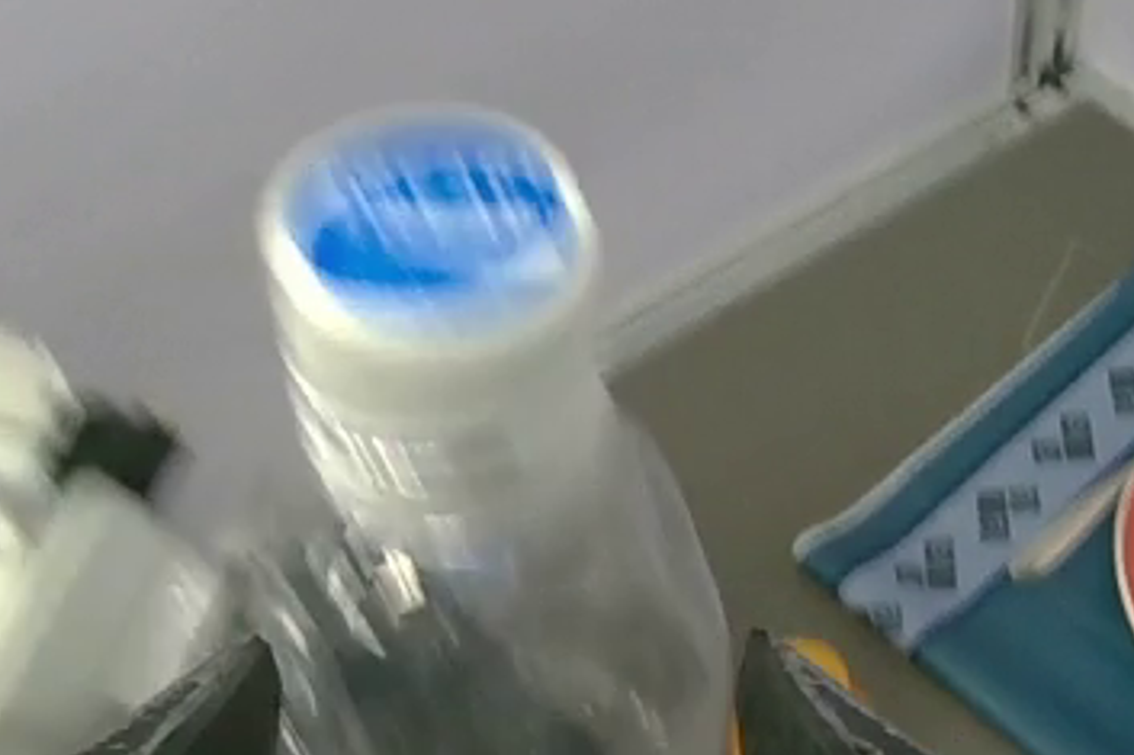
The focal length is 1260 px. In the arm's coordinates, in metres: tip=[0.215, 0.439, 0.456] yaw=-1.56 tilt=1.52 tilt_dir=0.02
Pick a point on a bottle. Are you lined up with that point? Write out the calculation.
Bottle: pixel (509, 718)
Going straight down, the gripper lands at: (507, 666)
Offset right in the image ≈ -0.003 m
Offset up in the image ≈ 0.001 m
Image right, in the arm's axes = (cos(yaw), sin(yaw)) = (cos(-1.56), sin(-1.56)) = (0.011, -1.000)
Image up, in the arm's axes = (-sin(yaw), cos(yaw)) = (1.000, 0.011)
Move = offset right * image right + offset up * image up = -0.003 * (0.011, -1.000) + 0.001 * (1.000, 0.011) = (0.001, 0.003) m
Goal = tip + move = (0.215, 0.439) + (0.001, 0.003) = (0.216, 0.442) m
Length of the move = sqrt(0.001^2 + 0.003^2) = 0.003 m
Lined up (within 0.02 m)? 0.003 < 0.02, so yes
